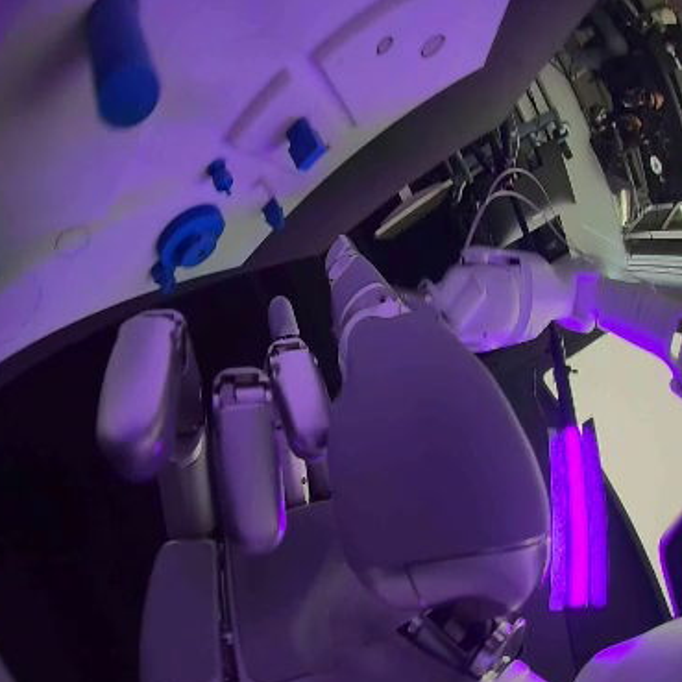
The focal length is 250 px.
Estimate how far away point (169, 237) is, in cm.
15.5
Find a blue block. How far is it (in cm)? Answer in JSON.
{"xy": [304, 145], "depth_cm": 14.6}
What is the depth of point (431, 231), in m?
2.16
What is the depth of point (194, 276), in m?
0.27
